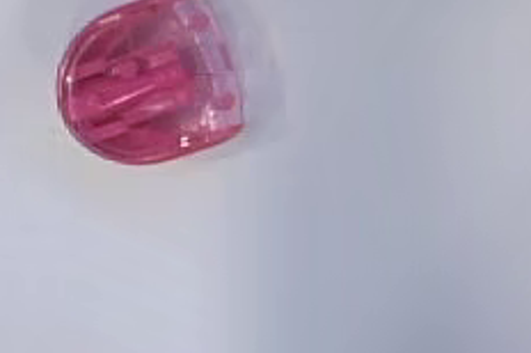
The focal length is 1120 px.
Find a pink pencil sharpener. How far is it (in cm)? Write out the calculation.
Pixel: (149, 79)
Edge pixels: (60, 111), (230, 55)
Size in pixels = √((230 - 60)² + (111 - 55)²) = 179 px
Actual size ≈ 4.0 cm
Distance from the camera = focal length · actual size / size in pixels = 1120 · 4.0 / 179 = 25.0 cm
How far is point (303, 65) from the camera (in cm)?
26.5
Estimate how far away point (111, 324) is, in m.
0.284
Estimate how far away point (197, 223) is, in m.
0.276
